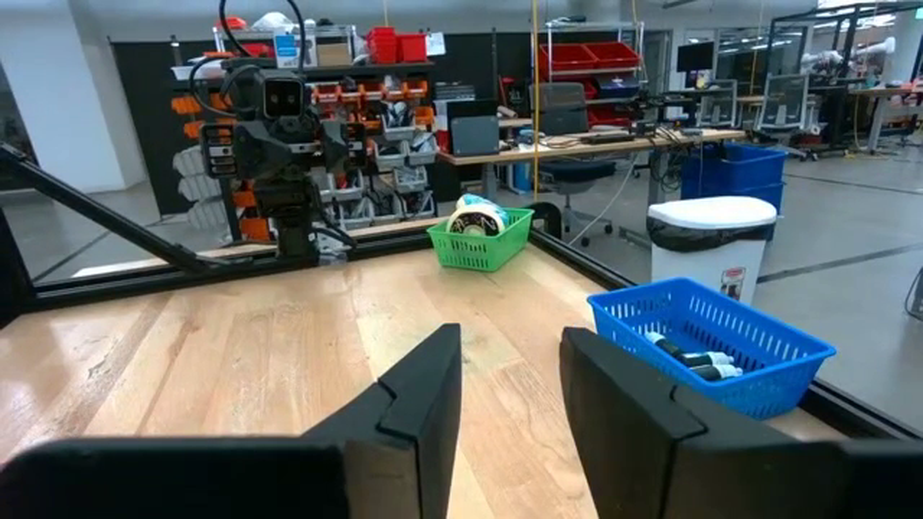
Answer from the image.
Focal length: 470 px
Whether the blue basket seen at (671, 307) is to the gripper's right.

yes

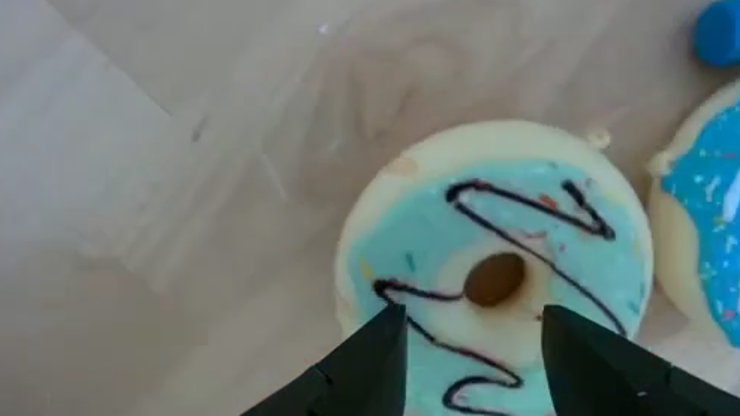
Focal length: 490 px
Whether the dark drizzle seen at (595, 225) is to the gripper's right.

yes

